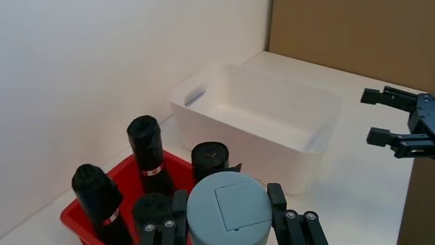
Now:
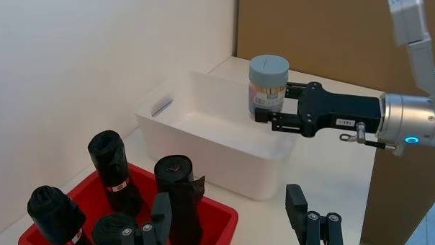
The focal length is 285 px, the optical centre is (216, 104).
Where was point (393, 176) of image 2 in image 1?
[432, 182]
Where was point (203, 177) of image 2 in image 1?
[239, 165]
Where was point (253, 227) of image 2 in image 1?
hidden
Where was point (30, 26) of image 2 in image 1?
[77, 12]
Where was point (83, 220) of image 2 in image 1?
[120, 200]
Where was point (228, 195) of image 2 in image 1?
hidden
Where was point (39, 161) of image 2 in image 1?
[79, 143]
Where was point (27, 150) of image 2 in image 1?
[69, 132]
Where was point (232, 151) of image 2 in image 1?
[267, 143]
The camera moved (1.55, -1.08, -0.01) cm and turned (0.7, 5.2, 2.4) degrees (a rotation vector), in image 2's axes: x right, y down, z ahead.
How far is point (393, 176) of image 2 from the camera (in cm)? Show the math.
Same point in image 1: (432, 182)
Lens distortion: small
Without the rotation = (432, 182) rotated by (-0.7, -5.2, -2.4) degrees = (397, 173)
Shift in x = 397 - 393 = 4 px, too small to triangulate
Depth ≈ 92.0 cm
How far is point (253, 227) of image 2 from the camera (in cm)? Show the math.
Same point in image 1: hidden, so can't triangulate
Depth ≈ 45.6 cm
